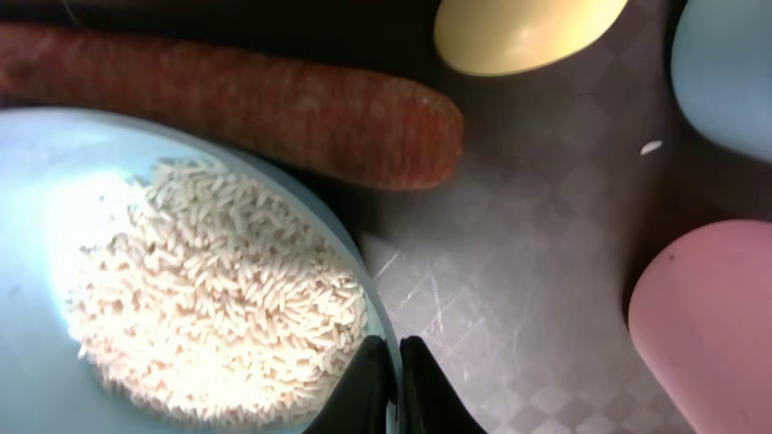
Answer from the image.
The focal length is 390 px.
If I add a logo on one half, which half keeps it off the rice near (215, 301), left or right?
right
Want the bowl near (74, 151) farther from the image centre? Push it from which side, left or right?
right
To centre the bowl near (74, 151) in a zoomed-in view, which direction should the view window pan, left or right?
left
If the rice near (215, 301) slid a bit leftward in the camera's view, would the room between it and the gripper become larger or smaller?
larger
